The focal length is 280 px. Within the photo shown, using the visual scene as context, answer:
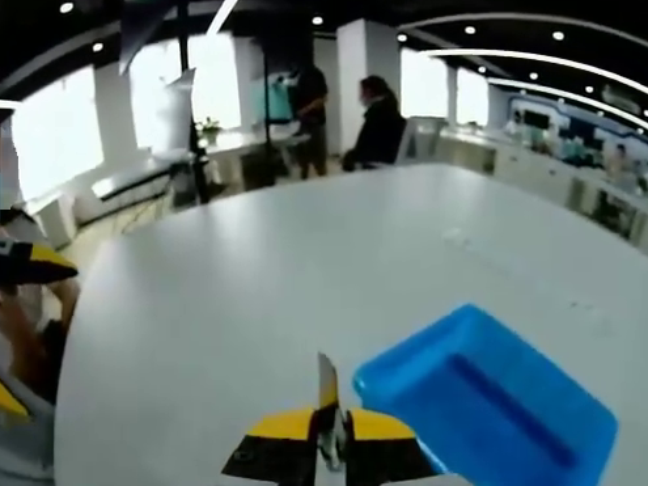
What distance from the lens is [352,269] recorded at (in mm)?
356

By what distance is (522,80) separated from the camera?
3650 millimetres

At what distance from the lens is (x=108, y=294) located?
32.2 cm

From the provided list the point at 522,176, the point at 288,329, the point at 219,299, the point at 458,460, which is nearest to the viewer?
the point at 458,460

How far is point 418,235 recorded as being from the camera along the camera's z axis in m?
0.439

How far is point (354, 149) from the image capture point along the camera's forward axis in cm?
174.3

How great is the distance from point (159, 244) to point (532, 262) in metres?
0.656

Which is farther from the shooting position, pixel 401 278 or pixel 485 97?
pixel 485 97

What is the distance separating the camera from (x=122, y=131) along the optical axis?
2968 millimetres

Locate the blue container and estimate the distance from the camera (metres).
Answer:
(483, 417), 0.156 metres

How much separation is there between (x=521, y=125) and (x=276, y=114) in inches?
171.08

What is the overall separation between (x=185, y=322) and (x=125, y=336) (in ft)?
0.272

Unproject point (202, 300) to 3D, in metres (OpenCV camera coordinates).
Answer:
(-0.147, 0.067, 0.307)

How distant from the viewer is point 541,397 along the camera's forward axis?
13.6 cm

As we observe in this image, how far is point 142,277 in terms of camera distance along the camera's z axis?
14.23 inches

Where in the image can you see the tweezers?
(324, 385)

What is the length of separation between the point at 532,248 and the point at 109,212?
483.0 centimetres

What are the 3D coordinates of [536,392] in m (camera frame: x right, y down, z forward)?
(0.162, 0.108, 0.141)

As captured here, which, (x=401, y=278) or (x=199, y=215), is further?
(x=199, y=215)
